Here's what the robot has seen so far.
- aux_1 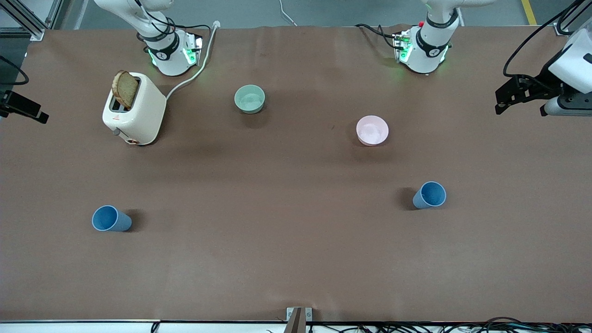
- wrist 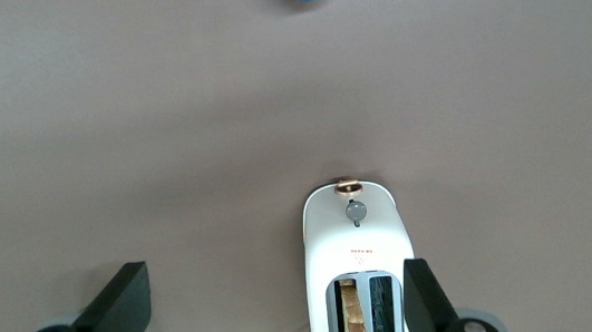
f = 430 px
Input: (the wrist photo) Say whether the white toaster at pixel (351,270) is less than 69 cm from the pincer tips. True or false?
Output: True
